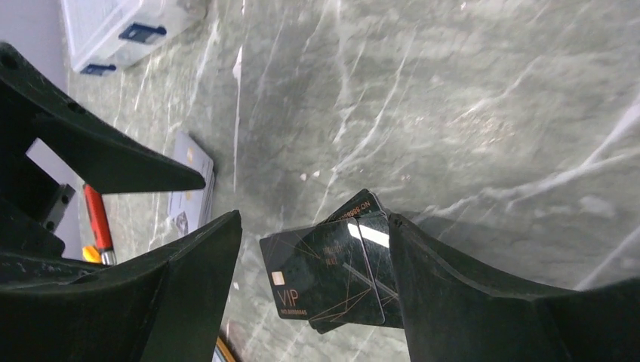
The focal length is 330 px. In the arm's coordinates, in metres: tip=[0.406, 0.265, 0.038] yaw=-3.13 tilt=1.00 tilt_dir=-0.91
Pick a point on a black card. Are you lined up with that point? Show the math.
Black card: pixel (318, 271)
Where the gripper would land, going straight down: (349, 210)
Gap right in the image ≈ -0.020 m
Gap up in the image ≈ -0.038 m
Image right, in the arm's axes = (cos(yaw), sin(yaw)) = (cos(-3.13), sin(-3.13)) = (-1.000, -0.012)
Image up, in the arm's axes = (-sin(yaw), cos(yaw)) = (0.012, -1.000)
Move = gap right · image right + gap up · image up = -0.020 · (-1.000, -0.012) + (-0.038) · (0.012, -1.000) = (0.020, 0.038) m
Target = tip + move = (0.406, 0.265) + (0.020, 0.038) = (0.426, 0.303) m
Length of the move = √(0.020² + 0.038²) = 0.043 m
Lined up (within 0.02 m)? 0.043 ≥ 0.02, so no
